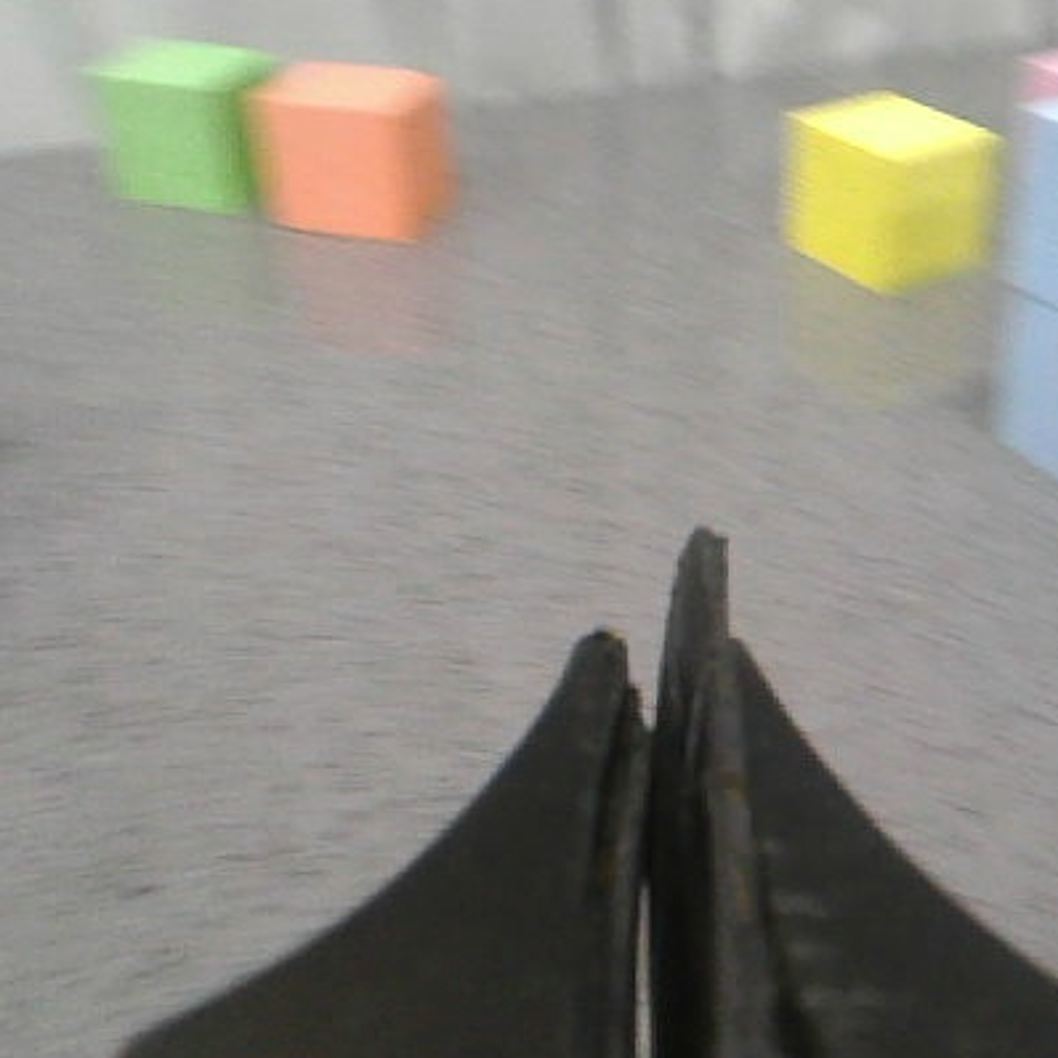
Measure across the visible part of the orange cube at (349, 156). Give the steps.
Real span ≈ 7.9 cm
Edges: (349, 65), (349, 235)
Span in the image = 235 - 65 = 170 px
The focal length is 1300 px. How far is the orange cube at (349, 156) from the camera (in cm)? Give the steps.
Distance = focal length · real span / span in the image = 1300 · 7.9 / 170 = 60.4 cm
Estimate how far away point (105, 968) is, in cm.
27.8
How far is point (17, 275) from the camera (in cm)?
56.1
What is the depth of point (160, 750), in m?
0.332
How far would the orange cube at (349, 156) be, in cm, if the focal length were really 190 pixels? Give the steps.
Distance = focal length · real span / span in the image = 190 · 7.9 / 170 = 8.8 cm
